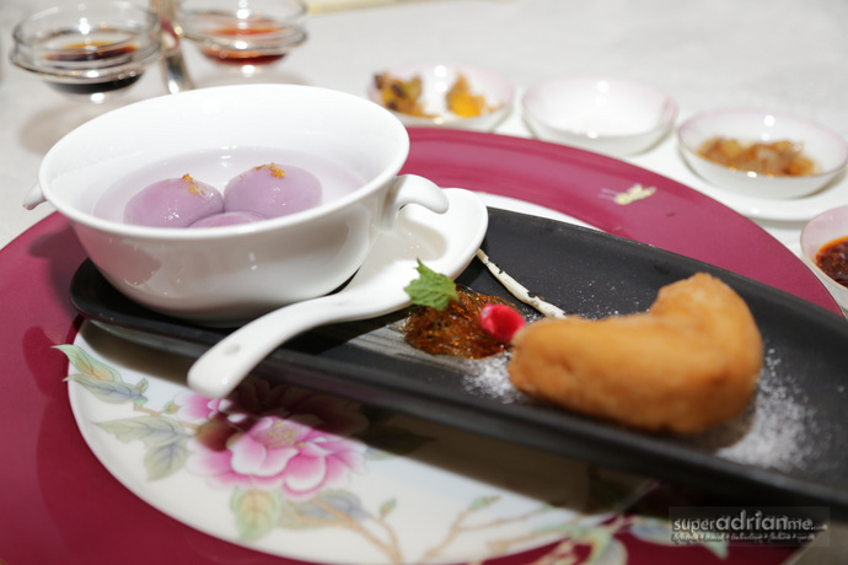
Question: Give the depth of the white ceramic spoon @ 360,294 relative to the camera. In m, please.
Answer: 0.310 metres

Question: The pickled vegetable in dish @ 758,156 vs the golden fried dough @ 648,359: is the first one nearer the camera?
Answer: No

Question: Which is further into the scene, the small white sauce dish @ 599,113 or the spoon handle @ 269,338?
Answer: The small white sauce dish

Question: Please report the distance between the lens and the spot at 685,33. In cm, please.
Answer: 64.2 centimetres

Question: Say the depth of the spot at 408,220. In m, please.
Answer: 0.347 metres

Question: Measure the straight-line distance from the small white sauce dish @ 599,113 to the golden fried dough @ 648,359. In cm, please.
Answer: 28.0 centimetres

